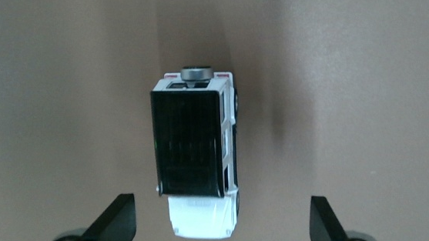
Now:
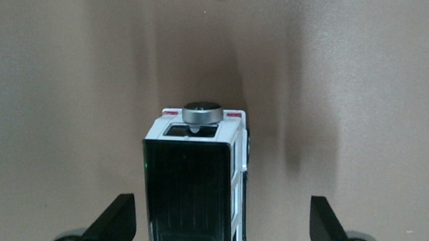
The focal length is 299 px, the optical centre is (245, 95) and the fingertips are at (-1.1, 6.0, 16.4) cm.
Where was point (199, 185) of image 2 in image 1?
[195, 126]
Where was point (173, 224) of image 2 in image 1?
[176, 159]
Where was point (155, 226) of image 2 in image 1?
[162, 162]
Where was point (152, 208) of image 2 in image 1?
[159, 146]
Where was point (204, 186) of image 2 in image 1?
[199, 126]
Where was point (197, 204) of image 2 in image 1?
[194, 142]
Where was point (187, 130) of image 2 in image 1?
[185, 85]
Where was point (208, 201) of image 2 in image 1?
[203, 139]
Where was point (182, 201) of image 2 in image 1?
[182, 139]
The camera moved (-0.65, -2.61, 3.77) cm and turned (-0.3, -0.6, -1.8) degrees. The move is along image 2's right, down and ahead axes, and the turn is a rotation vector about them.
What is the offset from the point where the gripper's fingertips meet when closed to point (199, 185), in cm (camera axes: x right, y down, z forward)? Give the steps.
Same point in image 1: (195, 126)
Lens distortion: small
Without the rotation = (195, 126) rotated by (0.3, 0.6, 1.8) degrees = (197, 123)
Disparity in y = 123 - 185 = -62 px
Pixels from centre = 123 - 95 = 28 px
Depth = (focal length × move down - pixels from centre × move ahead) / disparity = (299 × (-2.61) - 28 × 3.77) / (-62) = (-780.39 - 105.56) / (-62) = -885.95 / (-62) = 14.3 cm
Right of the camera = (x - centre x) × depth / focal length = (199 - 245) × 14.3 / 299 = -2.2 cm
Down from the camera = (y - centre y) × depth / focal length = (185 - 95) × 14.3 / 299 = 4.3 cm
Offset = (right, down, depth) - fingertips = (-2.2, 4.3, 14.3) - (-1.1, 6.0, 16.4) = (-1.1, -1.7, -2.1) cm
If I closed now, would that point be between the fingertips? no
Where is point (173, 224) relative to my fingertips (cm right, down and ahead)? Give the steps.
Same point in image 1: (176, 159)
Lens distortion: small
Without the rotation = (176, 159) rotated by (0.3, 0.6, 1.8) degrees = (177, 155)
Disparity in y = 155 - 224 = -69 px
Pixels from centre = 155 - 95 = 60 px
Depth = (focal length × move down - pixels from centre × move ahead) / disparity = (299 × (-2.61) - 60 × 3.77) / (-69) = (-780.39 - 226.2) / (-69) = -1006.59 / (-69) = 14.6 cm
Right of the camera = (x - centre x) × depth / focal length = (173 - 245) × 14.6 / 299 = -3.5 cm
Down from the camera = (y - centre y) × depth / focal length = (224 - 95) × 14.6 / 299 = 6.3 cm
Offset = (right, down, depth) - fingertips = (-3.5, 6.3, 14.6) - (-1.1, 6.0, 16.4) = (-2.4, 0.3, -1.8) cm
If I closed now, would that point be between the fingertips? maybe
